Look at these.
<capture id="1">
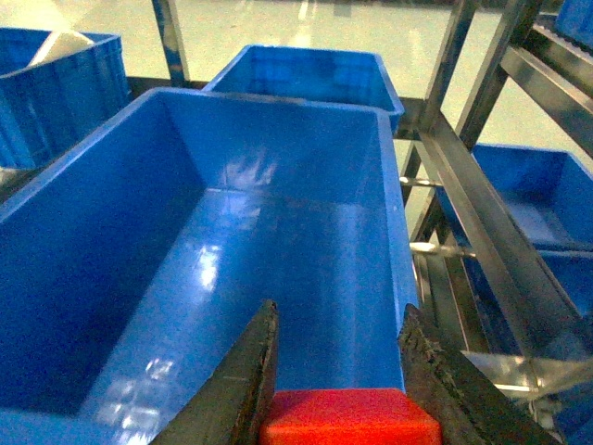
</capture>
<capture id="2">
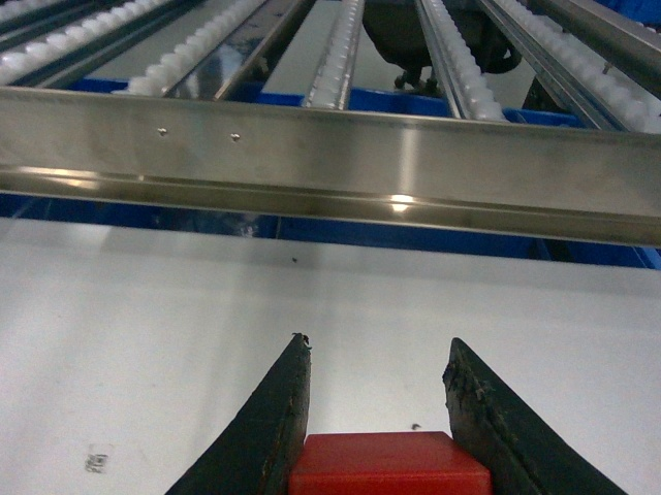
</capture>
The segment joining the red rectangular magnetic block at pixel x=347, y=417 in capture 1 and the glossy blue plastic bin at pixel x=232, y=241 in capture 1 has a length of 50.4 centimetres.
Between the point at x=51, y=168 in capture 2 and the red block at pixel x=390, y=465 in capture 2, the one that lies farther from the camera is the point at x=51, y=168 in capture 2.
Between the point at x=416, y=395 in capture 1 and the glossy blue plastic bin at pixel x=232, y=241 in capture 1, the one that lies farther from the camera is the glossy blue plastic bin at pixel x=232, y=241 in capture 1.
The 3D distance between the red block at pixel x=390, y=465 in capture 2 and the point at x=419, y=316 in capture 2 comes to 32.7 centimetres.
